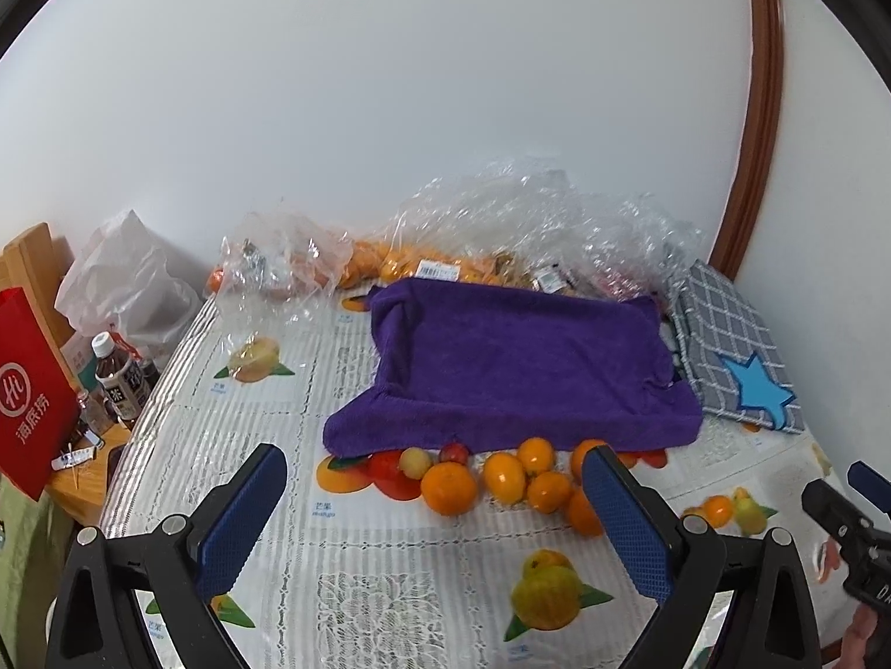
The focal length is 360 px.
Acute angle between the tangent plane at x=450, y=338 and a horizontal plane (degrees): 1
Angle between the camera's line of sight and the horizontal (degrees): 37
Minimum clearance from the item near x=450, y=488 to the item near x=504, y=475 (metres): 0.013
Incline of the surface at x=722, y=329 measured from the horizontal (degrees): 20
